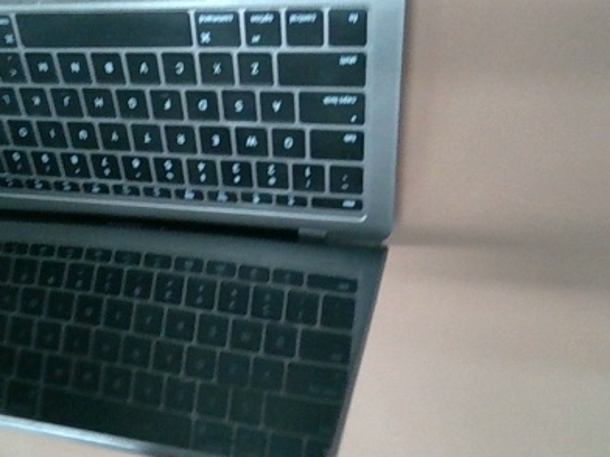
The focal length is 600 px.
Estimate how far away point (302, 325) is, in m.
0.22
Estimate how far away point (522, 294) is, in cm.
31.9
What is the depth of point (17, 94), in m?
0.32
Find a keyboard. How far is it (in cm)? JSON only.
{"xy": [235, 106], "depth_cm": 29.5}
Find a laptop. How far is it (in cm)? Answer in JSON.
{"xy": [153, 45], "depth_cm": 28.8}
